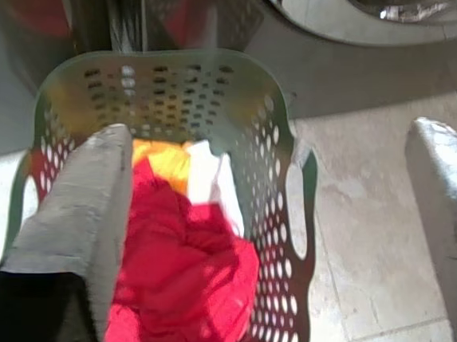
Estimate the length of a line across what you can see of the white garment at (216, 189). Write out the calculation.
Physical size ~ 7.6 cm
Opposite edges: (187, 196), (235, 186)
Size in pixels = sqrt((235 - 187)**2 + (196 - 186)**2) = 49 px
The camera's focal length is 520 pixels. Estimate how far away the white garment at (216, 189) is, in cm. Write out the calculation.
Distance = focal length * physical size / size in pixels = 520 * 7.6 / 49 = 80.7 cm
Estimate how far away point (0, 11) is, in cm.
49.6
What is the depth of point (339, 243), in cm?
88.6
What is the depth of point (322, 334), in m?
0.838
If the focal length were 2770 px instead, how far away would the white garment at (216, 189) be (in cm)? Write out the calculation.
Distance = focal length * physical size / size in pixels = 2770 * 7.6 / 49 = 429.6 cm
